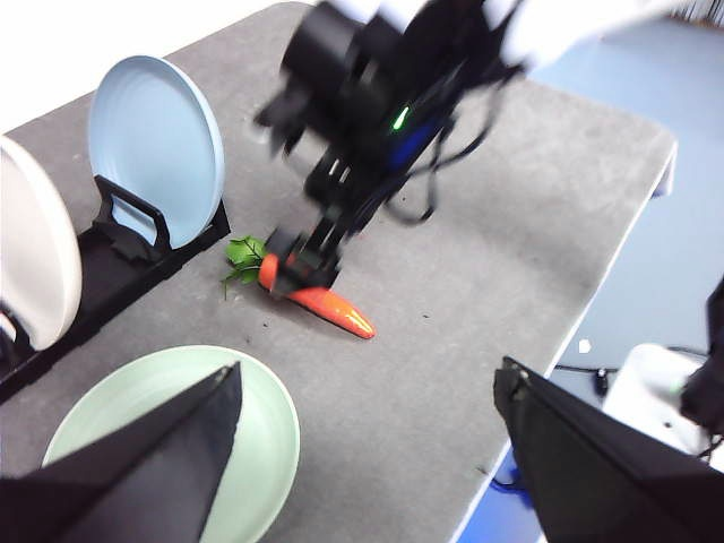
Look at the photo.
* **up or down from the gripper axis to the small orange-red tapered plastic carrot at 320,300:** down
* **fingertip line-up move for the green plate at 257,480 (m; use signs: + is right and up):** (-0.093, -0.236)
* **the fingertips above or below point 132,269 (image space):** below
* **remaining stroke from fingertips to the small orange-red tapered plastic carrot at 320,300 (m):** 0.361
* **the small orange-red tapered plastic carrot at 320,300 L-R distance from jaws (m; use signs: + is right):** -0.050
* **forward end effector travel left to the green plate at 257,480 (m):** 0.222
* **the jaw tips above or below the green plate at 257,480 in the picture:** above
